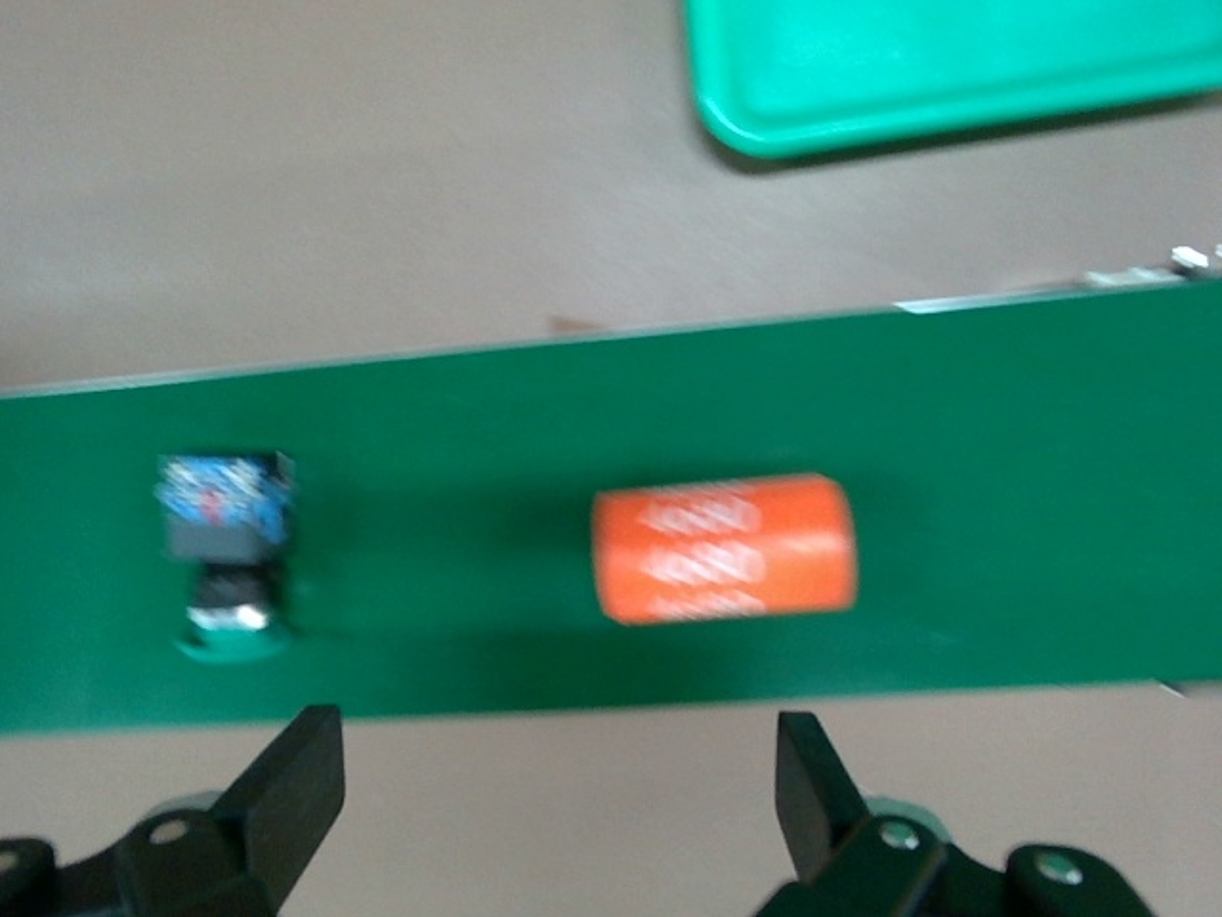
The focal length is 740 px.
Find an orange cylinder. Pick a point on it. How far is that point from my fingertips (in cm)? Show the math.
Where the fingertips would meet: at (567, 730), depth ≈ 16.4 cm
Orange cylinder: at (722, 549), depth ≈ 22.8 cm
Ahead = object depth − fingertip depth = 22.8 − 16.4 = 6.4 cm
Right of the fingertips ≈ 4.4 cm
Down from the fingertips ≈ -3.3 cm
Distance = √(ahead² + right² + down²) = √(6.4² + 4.4² + (-3.3)²) = 8.4 cm
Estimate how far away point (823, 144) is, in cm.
30.5
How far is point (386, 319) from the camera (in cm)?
35.5
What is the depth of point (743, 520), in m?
0.229
